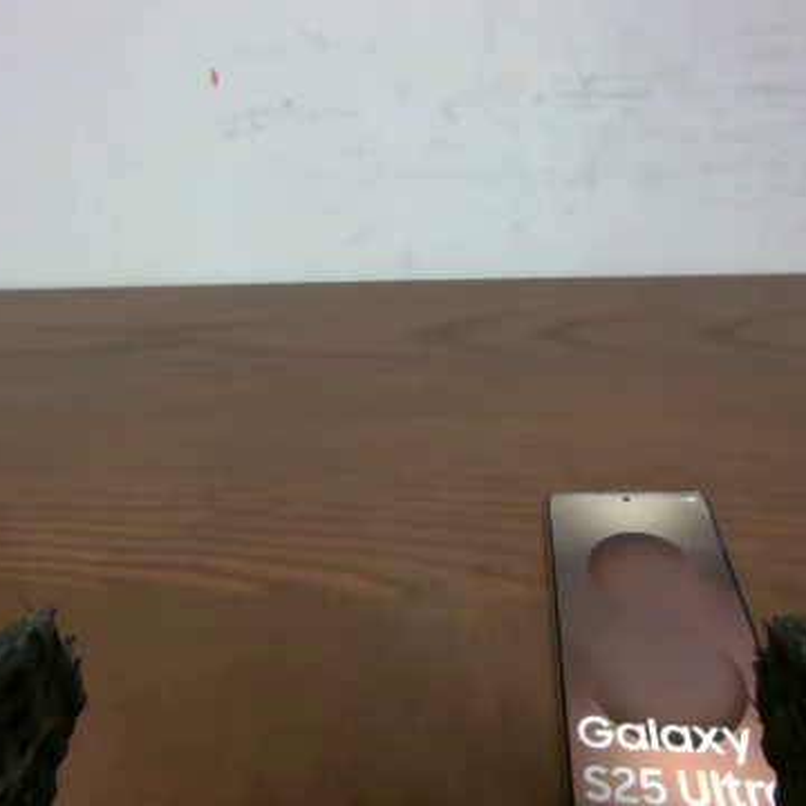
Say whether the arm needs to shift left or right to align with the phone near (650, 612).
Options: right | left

right

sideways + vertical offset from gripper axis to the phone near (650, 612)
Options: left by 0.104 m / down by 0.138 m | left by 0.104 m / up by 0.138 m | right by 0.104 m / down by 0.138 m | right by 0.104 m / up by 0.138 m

right by 0.104 m / down by 0.138 m

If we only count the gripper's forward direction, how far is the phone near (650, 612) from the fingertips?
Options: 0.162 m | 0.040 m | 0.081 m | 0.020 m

0.162 m

